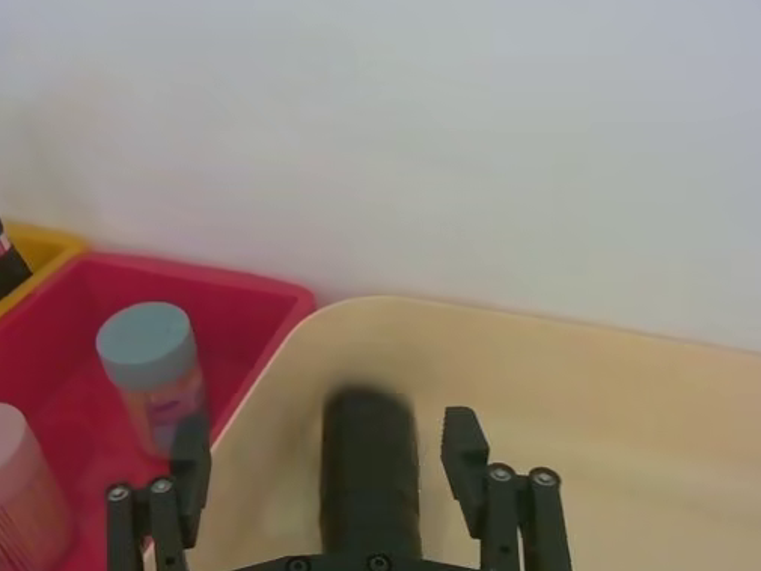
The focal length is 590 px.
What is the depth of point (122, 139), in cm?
36.7
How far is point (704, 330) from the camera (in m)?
0.274
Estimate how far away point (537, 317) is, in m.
0.312
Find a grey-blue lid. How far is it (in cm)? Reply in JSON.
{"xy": [143, 344], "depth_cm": 30.3}
